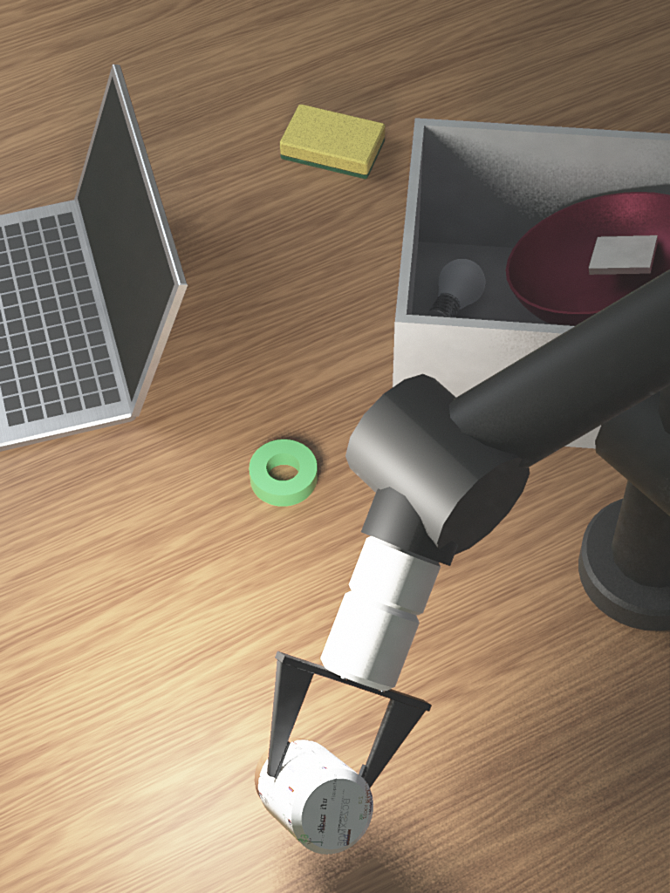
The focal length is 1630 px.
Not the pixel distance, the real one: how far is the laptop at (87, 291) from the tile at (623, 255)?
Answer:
around 1.8 ft
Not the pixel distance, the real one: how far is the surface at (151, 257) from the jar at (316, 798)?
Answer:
around 1.8 ft
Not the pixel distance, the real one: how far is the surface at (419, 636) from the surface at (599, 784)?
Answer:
around 0.7 ft
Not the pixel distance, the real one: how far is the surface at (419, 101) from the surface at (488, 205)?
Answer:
around 0.8 ft
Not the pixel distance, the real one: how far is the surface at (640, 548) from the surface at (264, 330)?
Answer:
around 1.5 ft
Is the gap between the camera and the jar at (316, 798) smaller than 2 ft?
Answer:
nope
